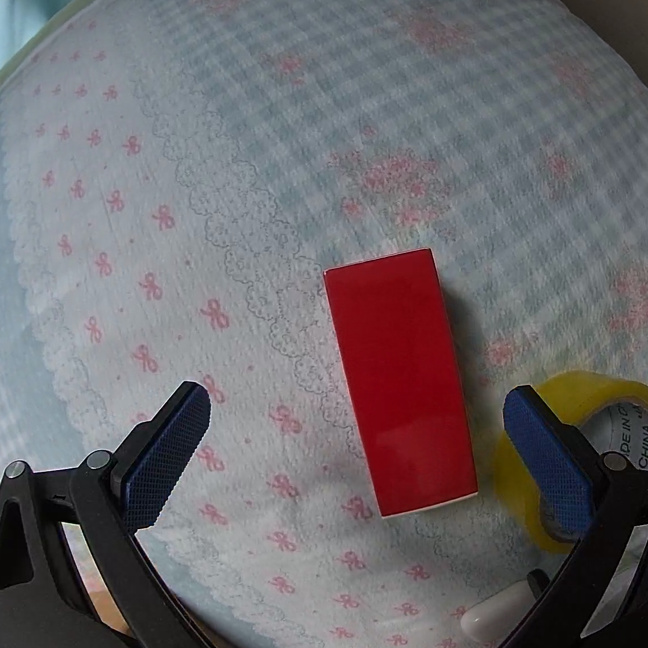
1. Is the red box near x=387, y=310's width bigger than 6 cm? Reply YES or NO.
NO.
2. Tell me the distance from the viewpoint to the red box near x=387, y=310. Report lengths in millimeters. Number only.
123
